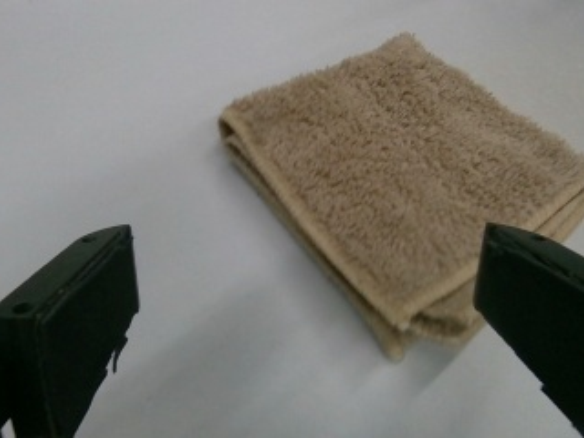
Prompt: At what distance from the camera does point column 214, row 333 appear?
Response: ~142 mm

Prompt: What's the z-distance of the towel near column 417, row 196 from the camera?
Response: ~167 mm

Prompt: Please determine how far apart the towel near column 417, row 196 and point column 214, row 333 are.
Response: ~98 mm

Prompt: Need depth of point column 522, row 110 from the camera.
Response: ~228 mm

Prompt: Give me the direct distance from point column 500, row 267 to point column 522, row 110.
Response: ~179 mm

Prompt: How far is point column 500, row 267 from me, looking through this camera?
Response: ~87 mm

